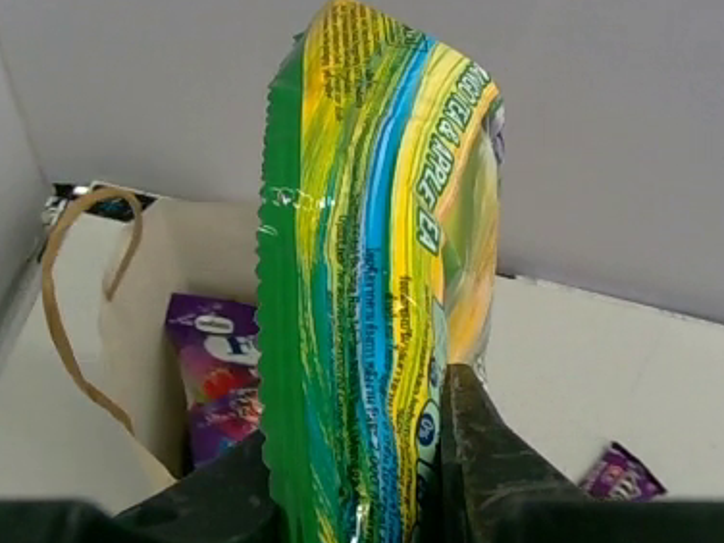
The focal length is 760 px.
camera range gap the spot at pixel (622, 101) over the spot at pixel (430, 499): 448 mm
camera range to the spot at pixel (12, 424): 604 mm
the spot at pixel (355, 436) observed depth: 94 mm
nearer the camera, the spot at pixel (561, 116) or the spot at pixel (699, 39): The spot at pixel (699, 39)
estimated 3D distance, the spot at pixel (12, 424) to the spot at pixel (561, 116): 486 mm
the spot at pixel (634, 258) depth (from camera): 699 mm
